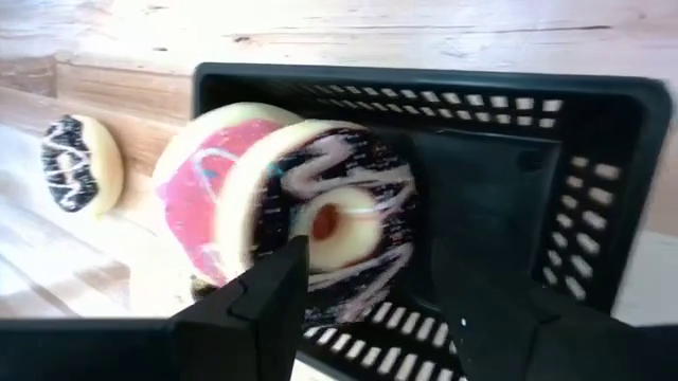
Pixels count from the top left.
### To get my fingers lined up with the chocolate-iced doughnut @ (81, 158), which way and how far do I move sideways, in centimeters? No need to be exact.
21cm to the left, more or less.

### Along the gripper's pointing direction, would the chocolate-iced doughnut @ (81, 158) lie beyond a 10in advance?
no

